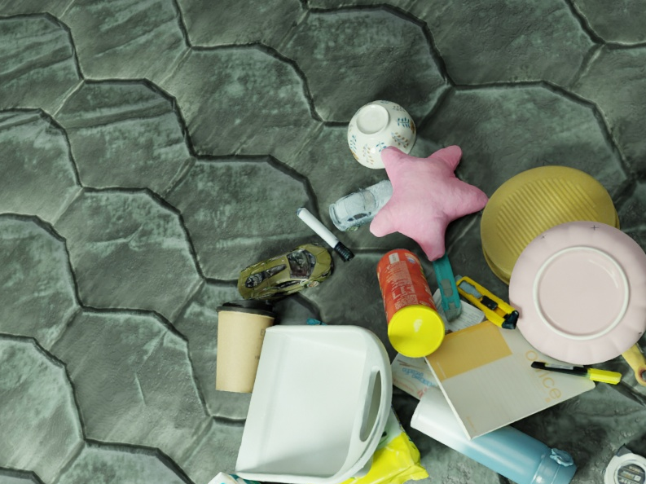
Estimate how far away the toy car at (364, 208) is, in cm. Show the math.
Opposite edges: (331, 220), (392, 193)
Actual size across the view: about 10.6 cm
Size in the image = sqrt((392 - 331)^2 + (220 - 193)^2) = 67 px
Focal length: about 750 px
Distance = focal length * actual size / size in the image = 750 * 10.6 / 67 = 118.7 cm
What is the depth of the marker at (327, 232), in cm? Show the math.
Opposite edges: (298, 208), (351, 259)
Actual size across the view: about 11.7 cm
Size in the image = sqrt((351 - 298)^2 + (259 - 208)^2) = 74 px
Distance = focal length * actual size / size in the image = 750 * 11.7 / 74 = 118.6 cm
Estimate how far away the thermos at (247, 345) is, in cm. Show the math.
Opposite edges: (247, 299), (244, 393)
Actual size across the view: about 14.3 cm
Size in the image = sqrt((247 - 244)^2 + (393 - 299)^2) = 94 px
Distance = focal length * actual size / size in the image = 750 * 14.3 / 94 = 114.1 cm
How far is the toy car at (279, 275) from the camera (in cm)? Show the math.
Opposite edges: (238, 290), (332, 257)
Actual size across the view: about 15.9 cm
Size in the image = sqrt((332 - 238)^2 + (290 - 257)^2) = 100 px
Distance = focal length * actual size / size in the image = 750 * 15.9 / 100 = 119.2 cm
